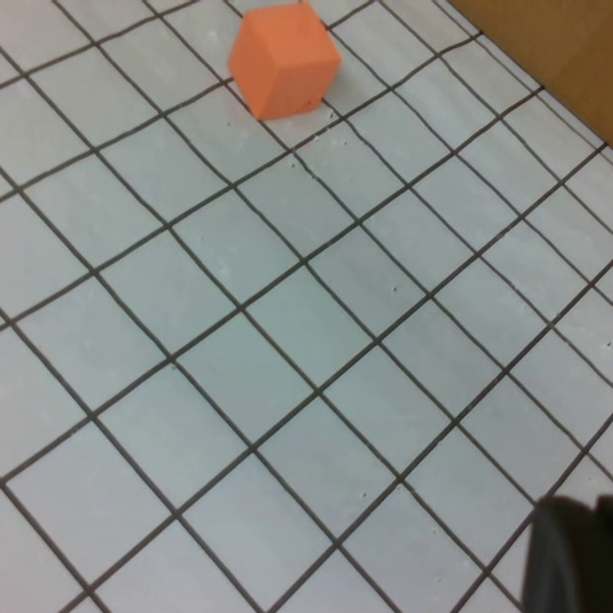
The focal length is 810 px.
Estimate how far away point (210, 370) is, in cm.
32.7
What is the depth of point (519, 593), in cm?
32.3
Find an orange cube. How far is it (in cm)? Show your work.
Pixel: (285, 60)
Opposite edges: (236, 82), (328, 36)
Size in pixels = √((328 − 236)² + (82 − 36)²) = 103 px
Real size ≈ 4.9 cm
Depth = focal length × real size ÷ size in pixels = 810 × 4.9 ÷ 103 = 38.5 cm
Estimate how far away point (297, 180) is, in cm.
38.5
